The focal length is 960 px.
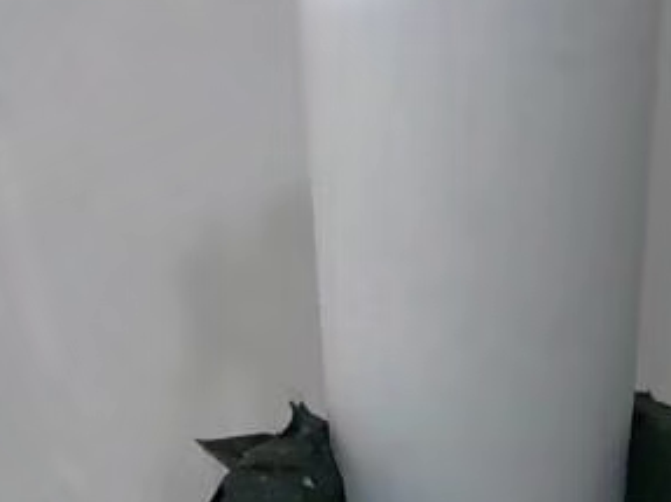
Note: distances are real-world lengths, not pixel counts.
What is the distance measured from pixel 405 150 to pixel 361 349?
0.018 metres

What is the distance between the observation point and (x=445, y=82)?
75 millimetres

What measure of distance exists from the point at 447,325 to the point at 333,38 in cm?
2.5

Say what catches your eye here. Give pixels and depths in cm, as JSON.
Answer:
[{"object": "smooth white table leg", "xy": [478, 272], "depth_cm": 7.6}]

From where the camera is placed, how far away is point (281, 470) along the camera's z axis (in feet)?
0.272

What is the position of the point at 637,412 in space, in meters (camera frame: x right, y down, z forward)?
(0.029, 0.016, 0.089)

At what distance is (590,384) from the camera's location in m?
0.079

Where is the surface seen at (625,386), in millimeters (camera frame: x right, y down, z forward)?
(26, 12, 82)

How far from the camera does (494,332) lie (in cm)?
7.7

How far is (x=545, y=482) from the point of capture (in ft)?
0.259

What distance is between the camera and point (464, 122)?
7.5 centimetres

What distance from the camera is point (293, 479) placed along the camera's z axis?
3.19 inches

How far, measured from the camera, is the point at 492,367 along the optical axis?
77mm

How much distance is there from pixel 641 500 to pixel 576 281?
0.023m
